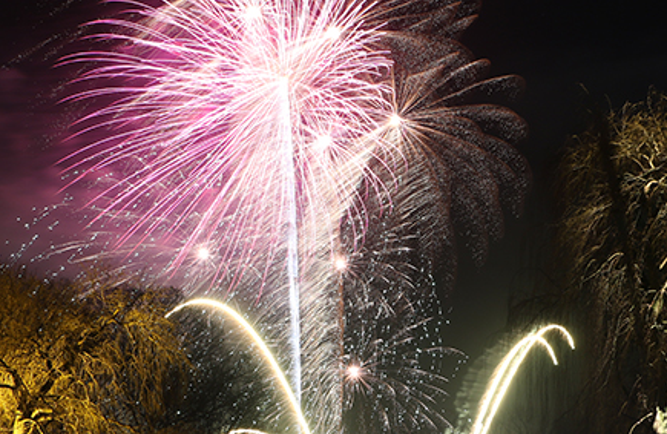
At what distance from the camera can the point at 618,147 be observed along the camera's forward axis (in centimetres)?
2045

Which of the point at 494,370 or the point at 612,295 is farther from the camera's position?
the point at 494,370

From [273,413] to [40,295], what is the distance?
1501 centimetres

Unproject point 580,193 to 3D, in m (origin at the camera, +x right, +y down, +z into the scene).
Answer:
(5.50, -0.51, 20.54)

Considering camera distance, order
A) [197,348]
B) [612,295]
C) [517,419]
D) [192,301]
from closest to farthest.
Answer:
[612,295]
[517,419]
[192,301]
[197,348]

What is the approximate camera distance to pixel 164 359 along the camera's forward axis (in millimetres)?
31877

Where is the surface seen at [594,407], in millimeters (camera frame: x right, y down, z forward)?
(5425, 3963, 19102)

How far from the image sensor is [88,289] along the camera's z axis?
31.9 m

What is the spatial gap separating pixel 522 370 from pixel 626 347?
2445 millimetres

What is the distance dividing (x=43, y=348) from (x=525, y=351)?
52.7ft

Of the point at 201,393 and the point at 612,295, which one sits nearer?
the point at 612,295

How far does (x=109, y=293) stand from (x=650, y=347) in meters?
19.5

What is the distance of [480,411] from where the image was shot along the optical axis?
31.0 m

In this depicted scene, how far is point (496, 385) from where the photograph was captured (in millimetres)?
29047

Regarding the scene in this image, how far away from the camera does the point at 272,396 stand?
43590 mm

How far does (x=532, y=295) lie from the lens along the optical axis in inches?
815

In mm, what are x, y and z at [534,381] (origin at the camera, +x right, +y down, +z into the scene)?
(4471, 3658, 20429)

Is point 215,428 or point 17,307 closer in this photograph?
point 17,307

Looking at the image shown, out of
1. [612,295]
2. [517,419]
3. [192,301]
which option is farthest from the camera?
[192,301]

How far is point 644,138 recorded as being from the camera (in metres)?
20.4

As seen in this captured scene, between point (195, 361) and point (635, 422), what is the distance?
2834cm

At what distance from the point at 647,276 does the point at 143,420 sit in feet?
67.4

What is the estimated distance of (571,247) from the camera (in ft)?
66.2
